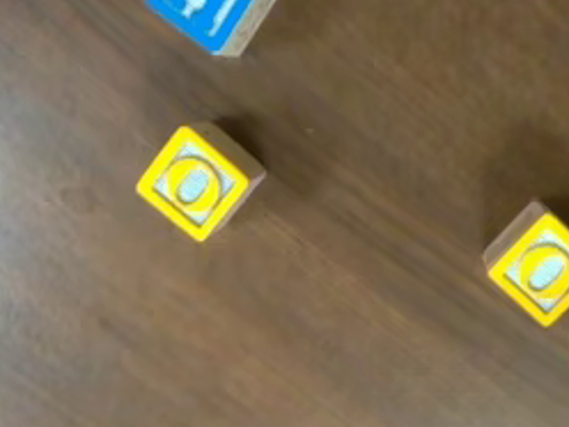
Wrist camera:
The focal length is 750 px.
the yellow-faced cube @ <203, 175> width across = 3.3 cm.
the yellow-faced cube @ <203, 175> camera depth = 26.2 cm.
